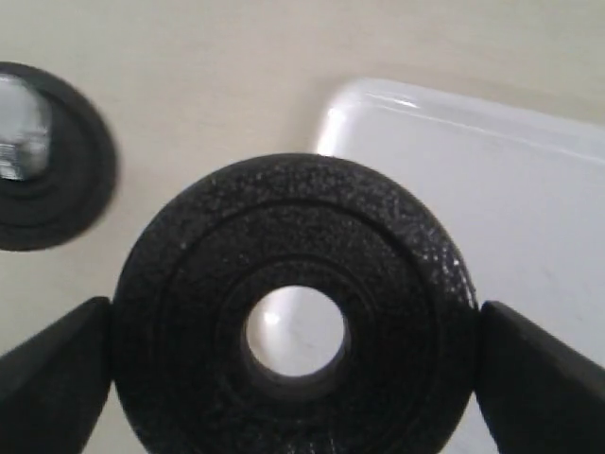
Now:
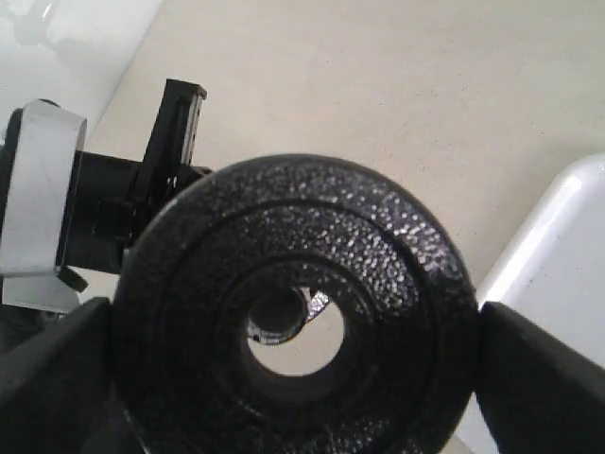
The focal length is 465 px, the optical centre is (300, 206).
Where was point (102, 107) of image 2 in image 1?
out of view
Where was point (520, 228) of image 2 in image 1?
hidden
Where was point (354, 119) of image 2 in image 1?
[149, 91]
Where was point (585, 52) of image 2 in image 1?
out of view
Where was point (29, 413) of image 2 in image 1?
on the gripper
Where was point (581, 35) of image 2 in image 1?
out of view
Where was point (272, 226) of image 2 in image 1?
moved
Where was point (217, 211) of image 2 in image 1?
moved
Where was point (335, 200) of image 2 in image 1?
moved
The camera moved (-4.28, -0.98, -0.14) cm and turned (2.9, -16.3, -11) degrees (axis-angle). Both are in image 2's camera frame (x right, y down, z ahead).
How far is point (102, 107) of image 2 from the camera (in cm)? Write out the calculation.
Match in image 1: out of view, so can't triangulate
Depth ≈ 83.1 cm
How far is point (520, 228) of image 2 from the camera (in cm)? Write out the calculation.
Match in image 1: hidden, so can't triangulate
Depth ≈ 29.9 cm
